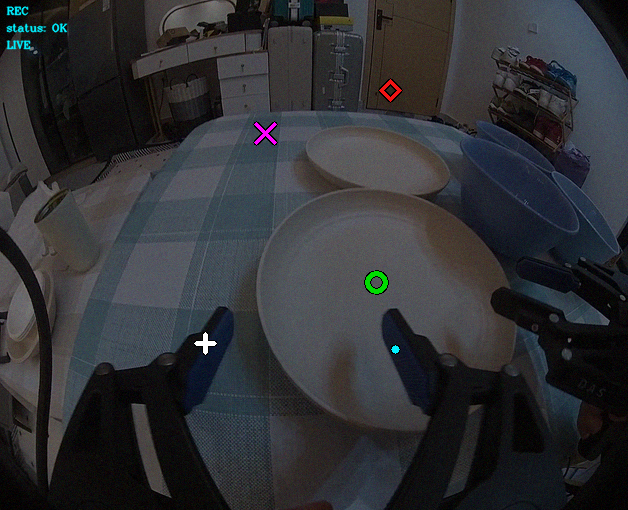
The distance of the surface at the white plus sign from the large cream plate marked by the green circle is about 15.3 centimetres.
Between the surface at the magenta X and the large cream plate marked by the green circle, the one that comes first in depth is the large cream plate marked by the green circle.
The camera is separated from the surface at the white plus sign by 8.1 centimetres.
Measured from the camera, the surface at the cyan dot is 9.3 centimetres away.
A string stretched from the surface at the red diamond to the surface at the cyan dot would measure 297.8 centimetres.
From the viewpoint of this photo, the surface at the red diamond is 224.3 centimetres away.
